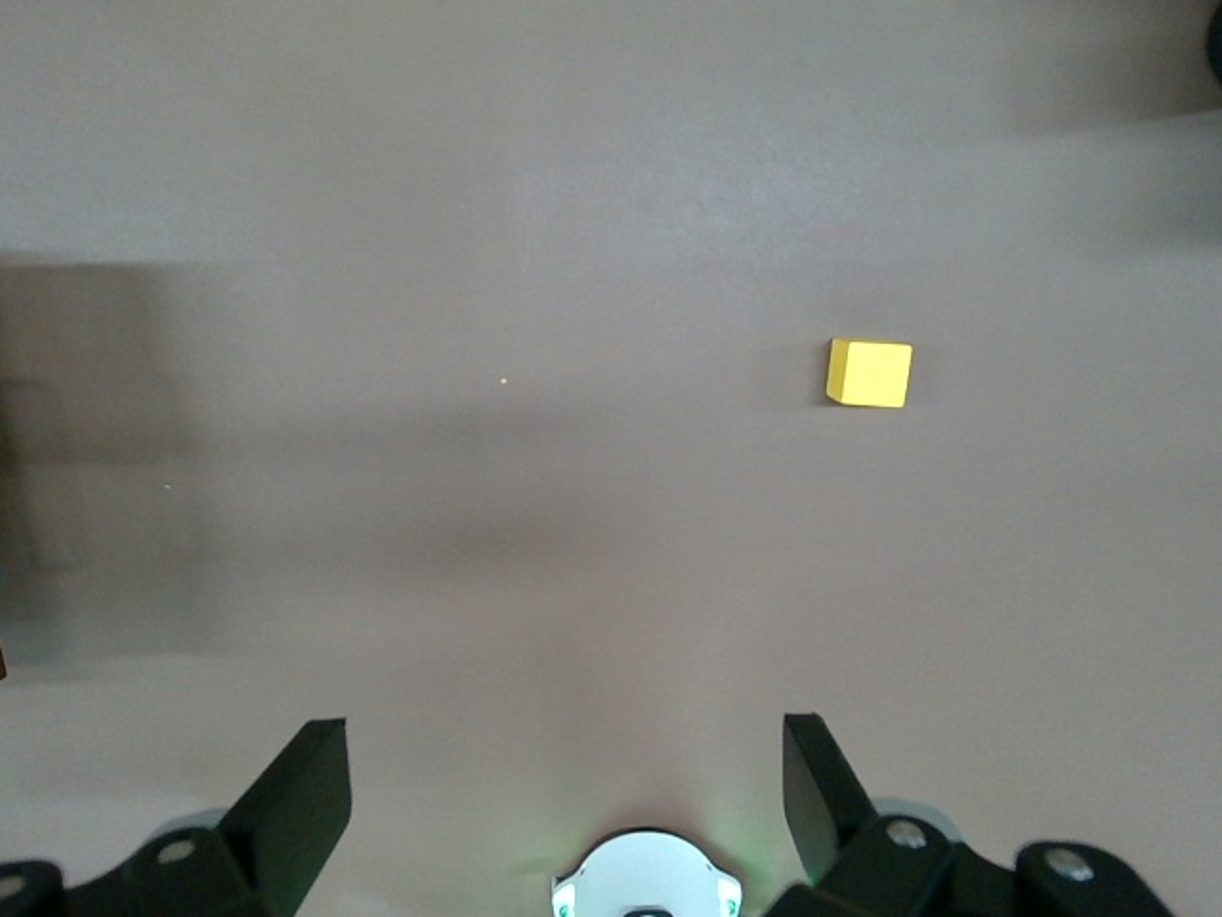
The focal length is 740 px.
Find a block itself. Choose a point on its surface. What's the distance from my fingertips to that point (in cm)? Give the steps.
Where the fingertips would meet: pixel (567, 730), depth ≈ 16.4 cm
Block itself: pixel (867, 371), depth ≈ 57.4 cm
Forward = object depth - fingertip depth = 57.4 - 16.4 = 41.0 cm
Right of the fingertips ≈ 20.6 cm
Down from the fingertips ≈ -13.0 cm
Distance = √(forward² + right² + down²) = √(41.0² + 20.6² + (-13.0)²) = 47.7 cm
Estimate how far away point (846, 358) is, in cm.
57.7
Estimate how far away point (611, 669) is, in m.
0.686
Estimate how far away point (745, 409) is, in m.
0.628
